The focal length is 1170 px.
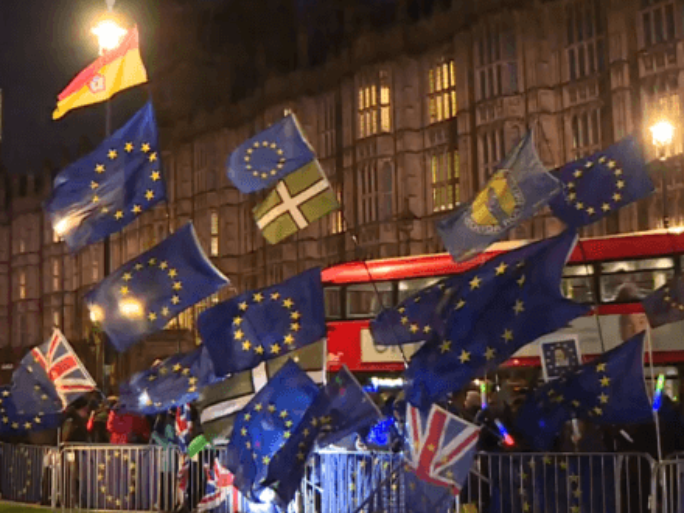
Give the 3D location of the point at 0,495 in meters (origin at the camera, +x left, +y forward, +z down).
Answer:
(5.22, 18.03, 3.65)

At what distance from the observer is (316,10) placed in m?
58.6

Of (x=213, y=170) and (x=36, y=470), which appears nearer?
(x=36, y=470)

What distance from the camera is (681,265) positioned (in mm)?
18593

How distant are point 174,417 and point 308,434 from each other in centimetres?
620

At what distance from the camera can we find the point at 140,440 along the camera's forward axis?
1655 centimetres

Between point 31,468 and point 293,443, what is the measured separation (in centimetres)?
799

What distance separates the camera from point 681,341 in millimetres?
18461

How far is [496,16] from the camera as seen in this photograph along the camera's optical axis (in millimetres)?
37532

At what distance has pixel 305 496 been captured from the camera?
538 inches

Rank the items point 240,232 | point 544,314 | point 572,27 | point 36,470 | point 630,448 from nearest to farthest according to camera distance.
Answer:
point 544,314 → point 630,448 → point 36,470 → point 572,27 → point 240,232

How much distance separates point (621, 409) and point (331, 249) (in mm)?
35423

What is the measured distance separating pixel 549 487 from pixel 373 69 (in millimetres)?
32801

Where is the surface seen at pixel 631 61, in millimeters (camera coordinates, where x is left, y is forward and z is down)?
(-8131, 32524, -5471)

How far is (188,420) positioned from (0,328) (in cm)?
6629

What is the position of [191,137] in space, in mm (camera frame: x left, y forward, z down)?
(7418, 57773, -5885)

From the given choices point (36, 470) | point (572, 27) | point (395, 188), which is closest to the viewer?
point (36, 470)

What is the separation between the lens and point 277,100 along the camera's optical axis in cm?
5009

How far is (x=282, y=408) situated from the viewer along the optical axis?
1097 cm

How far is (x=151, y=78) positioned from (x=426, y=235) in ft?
105

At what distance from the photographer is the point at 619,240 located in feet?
63.3

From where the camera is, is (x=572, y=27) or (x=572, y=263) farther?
(x=572, y=27)

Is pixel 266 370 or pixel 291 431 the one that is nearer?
pixel 291 431
